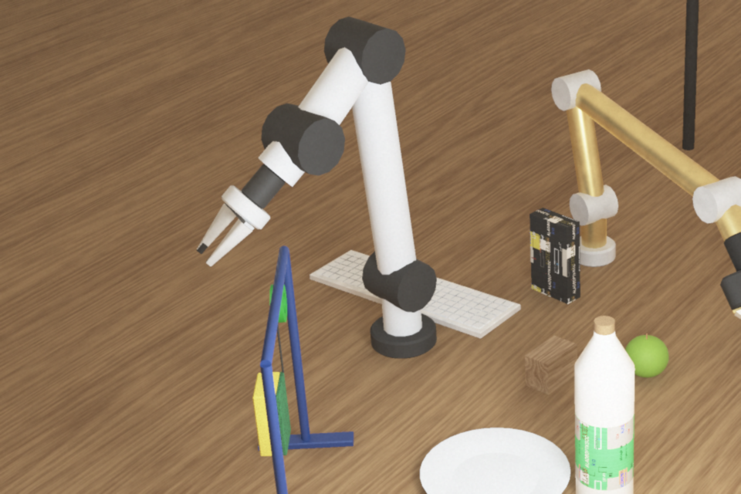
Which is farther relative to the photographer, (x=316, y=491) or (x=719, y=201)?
(x=719, y=201)

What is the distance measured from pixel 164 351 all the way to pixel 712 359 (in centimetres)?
101.6

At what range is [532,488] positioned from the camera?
2191 millimetres

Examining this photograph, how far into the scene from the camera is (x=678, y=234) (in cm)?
293.5

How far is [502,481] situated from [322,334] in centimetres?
58.7

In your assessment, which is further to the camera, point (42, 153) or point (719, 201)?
point (42, 153)

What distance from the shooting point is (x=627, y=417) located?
81.44 inches

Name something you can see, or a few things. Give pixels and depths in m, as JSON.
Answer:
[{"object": "block", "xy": [550, 364], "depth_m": 2.410}, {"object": "bottle", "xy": [604, 414], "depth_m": 2.053}]

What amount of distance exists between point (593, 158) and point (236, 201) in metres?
0.857

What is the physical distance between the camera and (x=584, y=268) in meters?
2.833

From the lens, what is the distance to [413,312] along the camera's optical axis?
2.564 meters

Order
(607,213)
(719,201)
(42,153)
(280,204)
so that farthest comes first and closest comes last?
(42,153) > (280,204) > (607,213) > (719,201)

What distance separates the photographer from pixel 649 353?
241.6cm

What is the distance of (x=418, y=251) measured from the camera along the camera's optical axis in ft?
9.694

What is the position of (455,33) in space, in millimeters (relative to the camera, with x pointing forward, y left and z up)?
(4215, -257, 644)

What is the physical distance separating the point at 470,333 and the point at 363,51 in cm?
62.9

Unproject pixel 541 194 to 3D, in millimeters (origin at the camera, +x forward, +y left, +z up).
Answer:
(3157, -386, 118)

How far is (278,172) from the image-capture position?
2.226 metres
